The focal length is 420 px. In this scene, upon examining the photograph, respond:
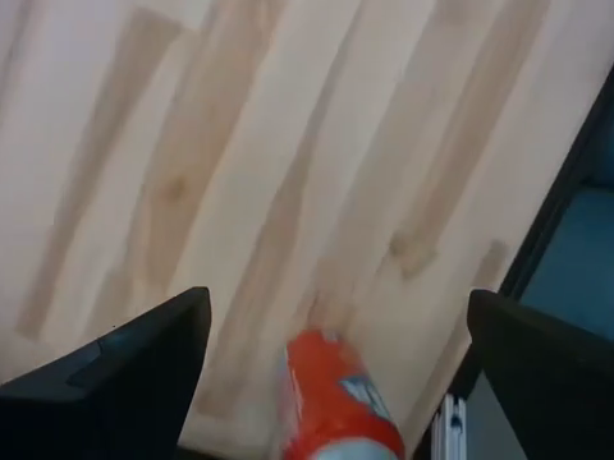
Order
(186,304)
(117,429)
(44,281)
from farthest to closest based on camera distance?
1. (44,281)
2. (186,304)
3. (117,429)

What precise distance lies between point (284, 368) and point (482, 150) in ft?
0.705

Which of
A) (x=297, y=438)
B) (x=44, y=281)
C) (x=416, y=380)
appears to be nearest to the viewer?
(x=297, y=438)

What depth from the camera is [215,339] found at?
303 mm

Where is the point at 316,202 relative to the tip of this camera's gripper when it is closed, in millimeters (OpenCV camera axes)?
(-2, -39, 185)

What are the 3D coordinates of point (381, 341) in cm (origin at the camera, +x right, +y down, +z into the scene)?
(5.8, 8.7, 32.2)

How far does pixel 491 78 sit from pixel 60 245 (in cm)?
32.2

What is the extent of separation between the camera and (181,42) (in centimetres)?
26.4

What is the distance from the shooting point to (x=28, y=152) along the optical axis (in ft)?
0.862

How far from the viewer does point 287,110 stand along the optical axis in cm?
28.0

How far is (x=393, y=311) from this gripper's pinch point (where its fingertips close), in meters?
0.221

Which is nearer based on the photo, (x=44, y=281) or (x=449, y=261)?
(x=44, y=281)

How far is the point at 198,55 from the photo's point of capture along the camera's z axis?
0.267 metres

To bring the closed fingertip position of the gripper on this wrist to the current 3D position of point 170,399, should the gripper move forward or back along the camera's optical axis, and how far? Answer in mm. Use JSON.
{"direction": "back", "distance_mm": 28}

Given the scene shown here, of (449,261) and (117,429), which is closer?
(117,429)

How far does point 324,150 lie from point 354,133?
0.080ft

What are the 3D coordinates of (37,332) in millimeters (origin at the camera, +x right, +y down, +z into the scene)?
(-188, 72, 284)

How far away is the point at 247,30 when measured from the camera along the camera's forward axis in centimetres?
26.8

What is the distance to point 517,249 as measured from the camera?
1.063 ft

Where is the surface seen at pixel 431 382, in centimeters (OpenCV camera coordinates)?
(10.1, 12.4, 33.5)

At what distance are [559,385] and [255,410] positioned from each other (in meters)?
0.281

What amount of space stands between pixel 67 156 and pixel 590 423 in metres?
0.295

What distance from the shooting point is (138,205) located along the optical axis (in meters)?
0.278

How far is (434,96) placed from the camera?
29.3 centimetres

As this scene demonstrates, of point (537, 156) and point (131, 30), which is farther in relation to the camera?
point (537, 156)

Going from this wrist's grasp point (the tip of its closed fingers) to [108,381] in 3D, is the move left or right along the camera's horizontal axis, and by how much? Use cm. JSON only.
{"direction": "left", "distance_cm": 3.8}

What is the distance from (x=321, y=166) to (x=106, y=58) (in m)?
0.154
